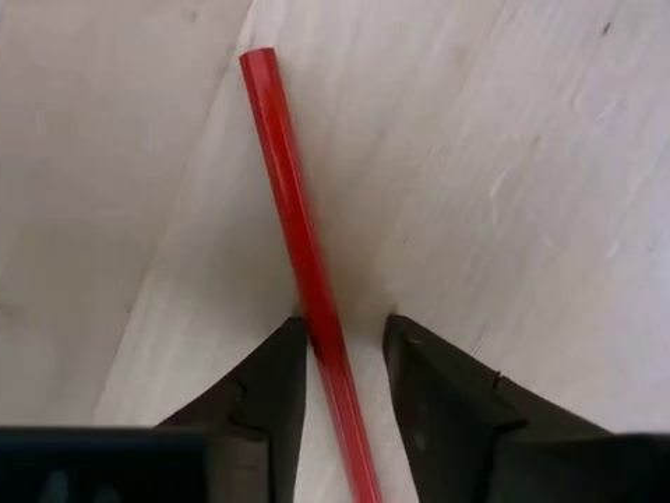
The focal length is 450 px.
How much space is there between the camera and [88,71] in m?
0.084

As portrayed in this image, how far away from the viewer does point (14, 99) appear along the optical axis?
0.273 ft

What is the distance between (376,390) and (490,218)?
47 mm

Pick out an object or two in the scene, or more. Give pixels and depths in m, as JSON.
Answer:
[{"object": "red pencil", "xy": [291, 196], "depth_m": 0.091}]

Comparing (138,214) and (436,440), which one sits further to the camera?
(138,214)

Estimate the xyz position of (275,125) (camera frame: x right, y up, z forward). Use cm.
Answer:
(-1.2, 2.4, 8.7)

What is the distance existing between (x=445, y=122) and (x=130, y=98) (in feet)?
0.207

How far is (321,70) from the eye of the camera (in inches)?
3.48

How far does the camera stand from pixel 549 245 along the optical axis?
0.103m

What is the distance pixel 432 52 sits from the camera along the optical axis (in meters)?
0.090

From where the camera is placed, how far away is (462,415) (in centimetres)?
6.2

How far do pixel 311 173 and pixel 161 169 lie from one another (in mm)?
31

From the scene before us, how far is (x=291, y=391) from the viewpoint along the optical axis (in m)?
0.073

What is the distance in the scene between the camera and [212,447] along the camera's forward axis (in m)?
0.034

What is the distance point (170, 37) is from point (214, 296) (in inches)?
2.08

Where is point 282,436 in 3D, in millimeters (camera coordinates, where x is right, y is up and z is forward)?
(-8, -26, 64)

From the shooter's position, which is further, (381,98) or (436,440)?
(381,98)
